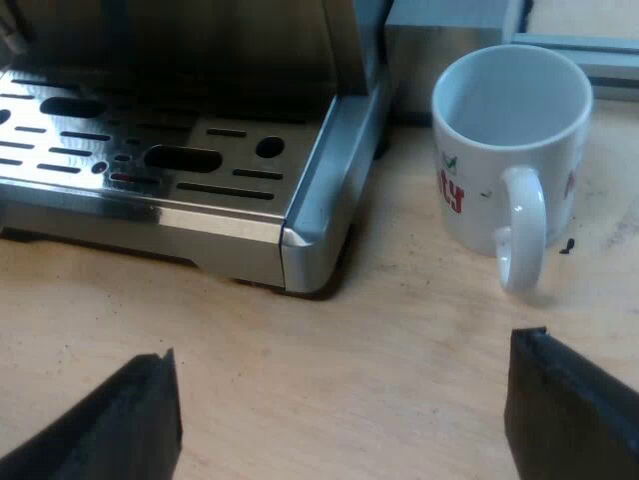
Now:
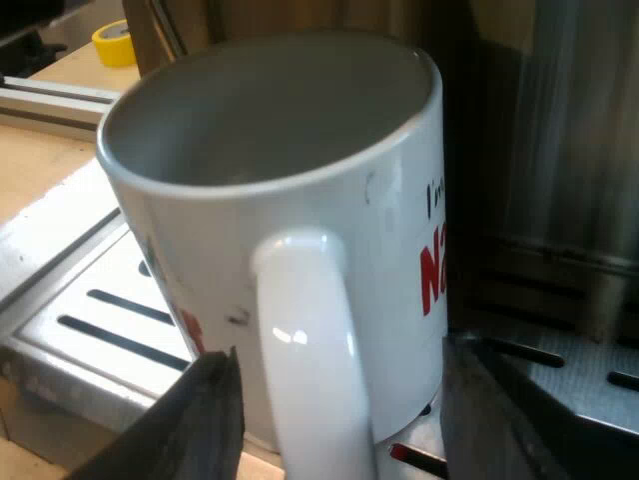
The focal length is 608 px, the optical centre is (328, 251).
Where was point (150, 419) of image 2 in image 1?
on the gripper
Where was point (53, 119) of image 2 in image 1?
out of view
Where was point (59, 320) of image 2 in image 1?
out of view
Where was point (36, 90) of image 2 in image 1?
out of view
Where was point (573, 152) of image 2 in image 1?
[187, 25]
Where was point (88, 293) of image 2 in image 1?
out of view
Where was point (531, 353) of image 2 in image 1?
[184, 128]
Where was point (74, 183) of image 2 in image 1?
out of view
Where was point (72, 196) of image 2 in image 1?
out of view
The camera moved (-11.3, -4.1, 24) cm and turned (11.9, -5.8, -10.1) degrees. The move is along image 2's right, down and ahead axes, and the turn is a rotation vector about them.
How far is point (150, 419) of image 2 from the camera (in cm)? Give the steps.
In image 1: it moves with the camera, so can't triangulate
Depth by eye ≈ 8.7 cm
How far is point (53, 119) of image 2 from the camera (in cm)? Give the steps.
In image 1: out of view, so can't triangulate
Depth by eye ≈ 49.5 cm
